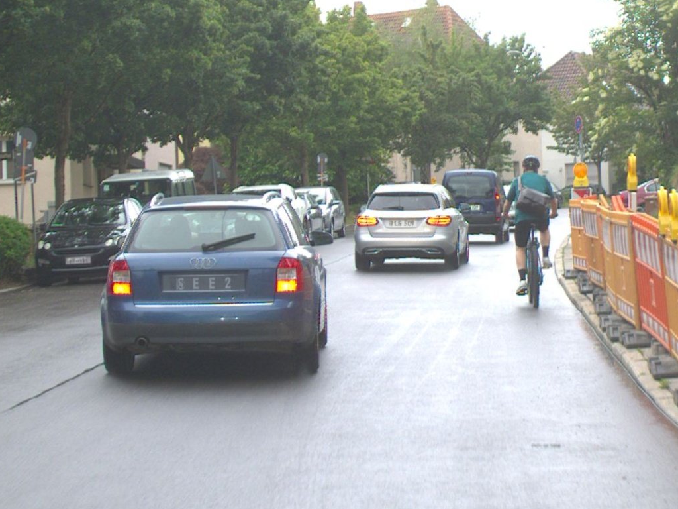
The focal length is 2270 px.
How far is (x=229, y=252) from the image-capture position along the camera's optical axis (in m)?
17.0

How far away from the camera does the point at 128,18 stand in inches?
1604

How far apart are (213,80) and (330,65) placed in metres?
16.4

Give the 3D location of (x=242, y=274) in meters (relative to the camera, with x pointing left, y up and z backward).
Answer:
(0.72, -0.15, -16.96)

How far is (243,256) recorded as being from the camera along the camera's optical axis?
55.9ft

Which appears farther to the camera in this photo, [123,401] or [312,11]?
[312,11]

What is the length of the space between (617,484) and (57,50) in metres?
31.7

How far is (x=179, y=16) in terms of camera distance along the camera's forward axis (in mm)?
45192

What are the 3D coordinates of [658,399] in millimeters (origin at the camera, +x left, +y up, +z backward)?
(-2265, -1025, -16093)

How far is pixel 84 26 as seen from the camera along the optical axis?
4032cm

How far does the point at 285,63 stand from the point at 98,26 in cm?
2109

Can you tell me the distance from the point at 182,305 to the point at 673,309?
4.15 metres

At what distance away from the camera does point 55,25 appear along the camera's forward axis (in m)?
38.9

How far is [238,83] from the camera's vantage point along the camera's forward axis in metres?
53.6

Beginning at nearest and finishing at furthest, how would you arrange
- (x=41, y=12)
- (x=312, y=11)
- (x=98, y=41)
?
(x=41, y=12) < (x=98, y=41) < (x=312, y=11)

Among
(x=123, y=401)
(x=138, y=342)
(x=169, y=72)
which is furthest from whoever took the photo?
(x=169, y=72)

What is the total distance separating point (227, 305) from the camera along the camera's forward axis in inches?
668

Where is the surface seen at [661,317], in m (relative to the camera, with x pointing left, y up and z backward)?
(-2.78, -0.54, -19.52)

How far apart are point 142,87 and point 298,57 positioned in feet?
39.0

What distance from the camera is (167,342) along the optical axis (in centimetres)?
1700

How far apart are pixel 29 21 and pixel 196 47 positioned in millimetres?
6793

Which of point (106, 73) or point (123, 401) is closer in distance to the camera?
point (123, 401)

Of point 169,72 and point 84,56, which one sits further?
point 169,72
